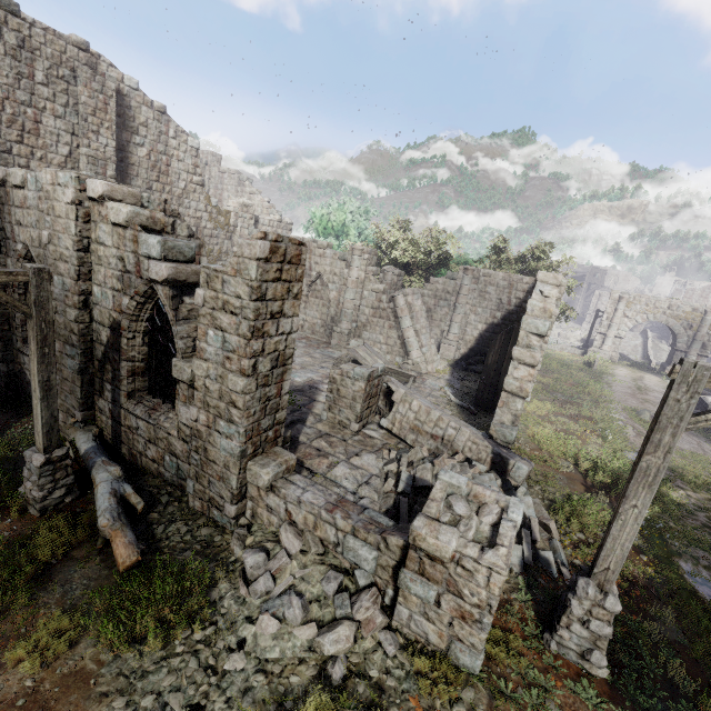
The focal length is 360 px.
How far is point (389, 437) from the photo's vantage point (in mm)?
11508

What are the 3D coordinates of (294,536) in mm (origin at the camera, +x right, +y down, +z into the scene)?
(-1090, 3251, 6402)

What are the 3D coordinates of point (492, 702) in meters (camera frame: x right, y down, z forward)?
(1.84, 4.66, 4.77)

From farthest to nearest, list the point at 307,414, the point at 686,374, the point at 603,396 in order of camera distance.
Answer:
the point at 603,396 > the point at 307,414 > the point at 686,374

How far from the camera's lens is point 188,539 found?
6.70 m

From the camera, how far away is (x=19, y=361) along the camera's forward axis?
1115cm

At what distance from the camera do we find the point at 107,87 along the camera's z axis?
15734 mm

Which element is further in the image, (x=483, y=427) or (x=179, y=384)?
(x=483, y=427)

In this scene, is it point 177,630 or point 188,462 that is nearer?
point 177,630

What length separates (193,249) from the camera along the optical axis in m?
7.79

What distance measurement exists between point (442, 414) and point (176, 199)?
1921cm

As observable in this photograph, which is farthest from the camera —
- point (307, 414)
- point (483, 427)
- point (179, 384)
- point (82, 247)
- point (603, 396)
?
point (603, 396)

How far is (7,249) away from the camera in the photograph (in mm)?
10328

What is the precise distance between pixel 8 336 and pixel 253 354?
10.2 m

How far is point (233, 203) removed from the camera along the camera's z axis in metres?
23.8

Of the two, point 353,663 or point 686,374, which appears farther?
point 353,663

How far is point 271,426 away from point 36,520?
4789 mm

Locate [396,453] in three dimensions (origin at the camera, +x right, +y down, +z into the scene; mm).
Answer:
(1205, 2921, 10562)

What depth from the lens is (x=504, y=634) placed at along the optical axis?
5707 millimetres

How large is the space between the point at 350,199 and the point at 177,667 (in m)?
38.6

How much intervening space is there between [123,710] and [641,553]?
10030mm

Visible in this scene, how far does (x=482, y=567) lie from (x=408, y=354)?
50.5ft

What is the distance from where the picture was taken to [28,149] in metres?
14.4
